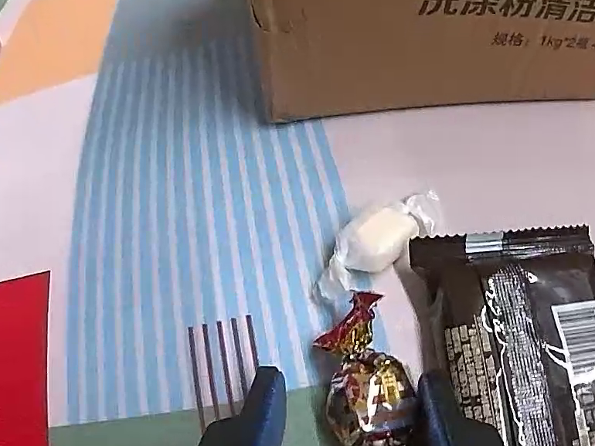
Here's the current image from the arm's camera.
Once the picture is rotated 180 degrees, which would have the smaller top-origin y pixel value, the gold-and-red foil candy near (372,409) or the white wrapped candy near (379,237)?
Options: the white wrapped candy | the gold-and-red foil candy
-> the gold-and-red foil candy
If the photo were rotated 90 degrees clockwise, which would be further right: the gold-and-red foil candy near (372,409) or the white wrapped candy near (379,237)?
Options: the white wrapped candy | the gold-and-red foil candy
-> the white wrapped candy
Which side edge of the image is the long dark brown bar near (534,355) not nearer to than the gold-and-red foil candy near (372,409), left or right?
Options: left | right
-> left
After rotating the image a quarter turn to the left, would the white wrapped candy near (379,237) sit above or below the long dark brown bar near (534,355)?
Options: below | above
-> below
